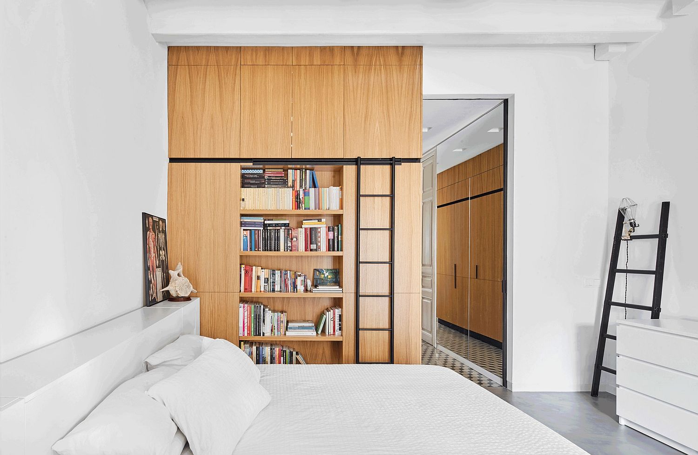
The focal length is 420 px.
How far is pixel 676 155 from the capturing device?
10.6 feet

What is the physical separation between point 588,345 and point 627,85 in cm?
232

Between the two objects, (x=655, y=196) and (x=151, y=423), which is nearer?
(x=151, y=423)

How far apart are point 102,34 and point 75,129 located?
2.31ft

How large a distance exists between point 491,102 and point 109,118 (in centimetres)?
349

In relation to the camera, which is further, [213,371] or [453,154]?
[453,154]

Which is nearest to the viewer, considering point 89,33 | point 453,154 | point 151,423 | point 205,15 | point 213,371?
point 151,423

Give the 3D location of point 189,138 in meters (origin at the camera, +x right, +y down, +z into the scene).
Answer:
(-1.37, -0.76, 3.63)

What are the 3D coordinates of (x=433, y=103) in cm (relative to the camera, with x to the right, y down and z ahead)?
(90, -131, 446)

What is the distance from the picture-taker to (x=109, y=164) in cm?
249

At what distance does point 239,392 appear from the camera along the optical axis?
1780mm

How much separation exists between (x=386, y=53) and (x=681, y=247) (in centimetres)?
279

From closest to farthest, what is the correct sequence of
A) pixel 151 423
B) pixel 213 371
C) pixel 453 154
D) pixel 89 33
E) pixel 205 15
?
pixel 151 423 → pixel 213 371 → pixel 89 33 → pixel 205 15 → pixel 453 154

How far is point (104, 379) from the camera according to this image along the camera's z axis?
1.63 meters

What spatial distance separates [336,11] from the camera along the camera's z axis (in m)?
3.35

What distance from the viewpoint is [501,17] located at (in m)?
3.34

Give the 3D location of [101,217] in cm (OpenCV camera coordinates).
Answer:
(-140, -6, 239)

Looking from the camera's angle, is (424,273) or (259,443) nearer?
(259,443)

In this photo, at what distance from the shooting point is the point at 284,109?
3650mm

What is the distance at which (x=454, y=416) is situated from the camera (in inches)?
71.9

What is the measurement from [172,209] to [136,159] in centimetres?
76

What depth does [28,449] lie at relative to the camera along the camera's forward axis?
1157 mm

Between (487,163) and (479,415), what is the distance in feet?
11.1
